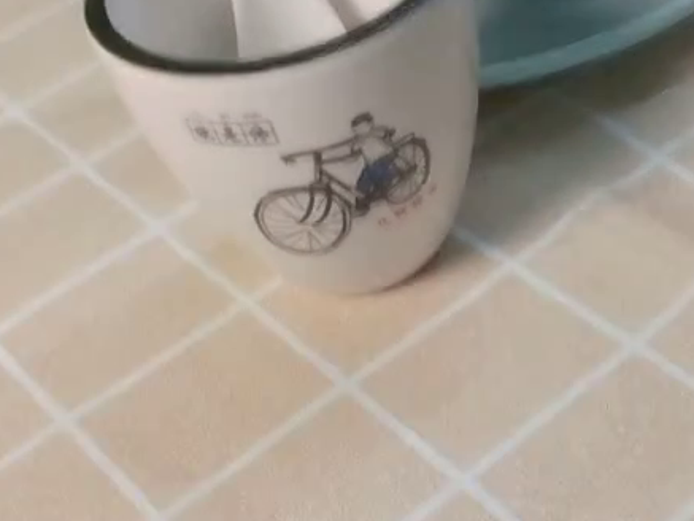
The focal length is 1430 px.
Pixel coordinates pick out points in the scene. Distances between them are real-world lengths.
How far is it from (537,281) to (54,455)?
10.8cm

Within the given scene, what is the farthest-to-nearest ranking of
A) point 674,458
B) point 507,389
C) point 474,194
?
point 474,194 → point 507,389 → point 674,458

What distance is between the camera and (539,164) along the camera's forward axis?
342 mm

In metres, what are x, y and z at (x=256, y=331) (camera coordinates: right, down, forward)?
(-0.020, 0.016, 0.322)

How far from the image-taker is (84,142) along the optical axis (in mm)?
392

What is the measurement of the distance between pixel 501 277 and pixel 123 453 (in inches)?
3.49

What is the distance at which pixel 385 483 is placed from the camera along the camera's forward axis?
0.921 feet

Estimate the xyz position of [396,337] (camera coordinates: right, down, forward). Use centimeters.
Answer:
(1.1, 1.7, 31.1)

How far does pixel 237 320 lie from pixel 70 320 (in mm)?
41

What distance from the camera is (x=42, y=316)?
0.34m

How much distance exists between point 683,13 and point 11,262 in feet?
0.57

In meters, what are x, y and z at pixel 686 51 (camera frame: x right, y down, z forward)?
(0.086, -0.054, 0.361)

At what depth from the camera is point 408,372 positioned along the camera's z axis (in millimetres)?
302

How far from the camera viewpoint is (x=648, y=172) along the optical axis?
331 mm

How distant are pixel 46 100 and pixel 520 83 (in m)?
0.14

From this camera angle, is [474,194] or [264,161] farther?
[474,194]

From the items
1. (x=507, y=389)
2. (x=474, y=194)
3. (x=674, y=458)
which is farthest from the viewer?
(x=474, y=194)

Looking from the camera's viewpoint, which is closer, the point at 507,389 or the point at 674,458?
the point at 674,458

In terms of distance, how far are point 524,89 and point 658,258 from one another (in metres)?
0.07

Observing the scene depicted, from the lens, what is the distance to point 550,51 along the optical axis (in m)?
0.34

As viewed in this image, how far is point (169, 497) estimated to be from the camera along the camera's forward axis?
29.2cm

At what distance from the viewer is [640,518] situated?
0.26 meters

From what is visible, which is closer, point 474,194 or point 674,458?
point 674,458
